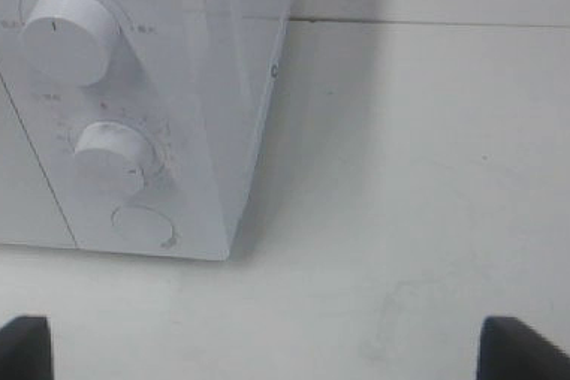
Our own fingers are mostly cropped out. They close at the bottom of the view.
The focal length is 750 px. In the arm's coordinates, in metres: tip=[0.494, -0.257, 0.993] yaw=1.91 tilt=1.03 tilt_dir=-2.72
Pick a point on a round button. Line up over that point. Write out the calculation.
Round button: at (72, 33)
Going straight down, the gripper lands: below the picture
Gap right in the picture ≈ -0.086 m
Gap up in the picture ≈ 0.180 m
Picture right, in the arm's axes = (cos(yaw), sin(yaw)) = (cos(1.91), sin(1.91)) = (-0.333, 0.943)
Picture up, in the arm's axes = (-sin(yaw), cos(yaw)) = (-0.943, -0.333)
Move = gap right × picture right + gap up × picture up = -0.086 × (-0.333, 0.943) + 0.180 × (-0.943, -0.333) = (-0.141, -0.141) m
Goal = tip + move = (0.494, -0.257) + (-0.141, -0.141) = (0.353, -0.398) m
Length of the move = √((-0.141)² + (-0.141)²) = 0.199 m
Lined up already (within 0.02 m)? 0.199 ≥ 0.02, so no
